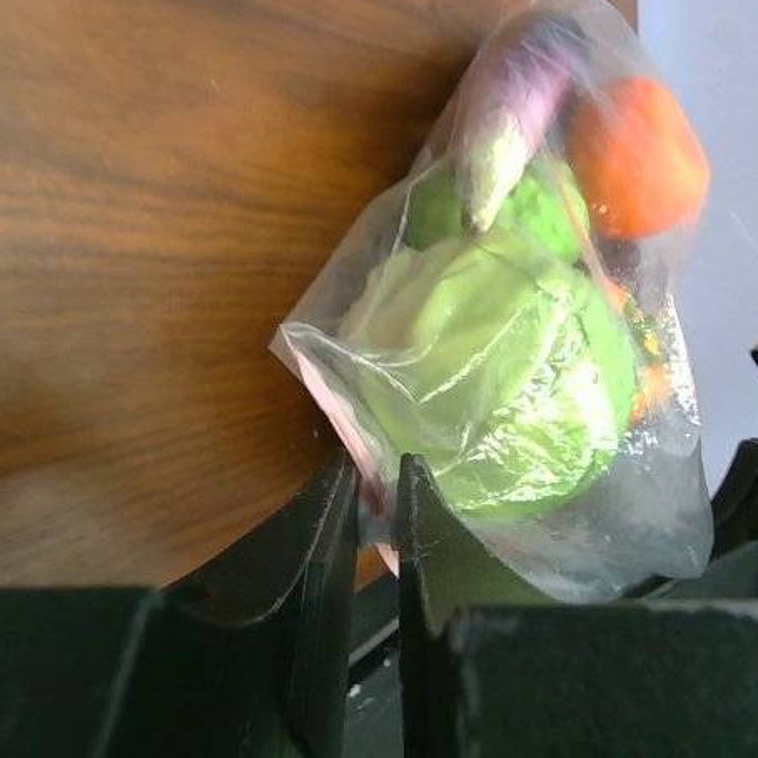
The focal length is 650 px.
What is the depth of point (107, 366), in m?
0.170
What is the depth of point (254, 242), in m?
0.213
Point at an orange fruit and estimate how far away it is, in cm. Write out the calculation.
Location: (635, 156)
Edges: (608, 84), (664, 229)
Size in the image = √((664 - 608)² + (229 - 84)²) = 155 px
Physical size ≈ 6.8 cm
Depth = focal length · physical size / size in the image = 650 · 6.8 / 155 = 28.5 cm
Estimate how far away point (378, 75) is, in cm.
27.0
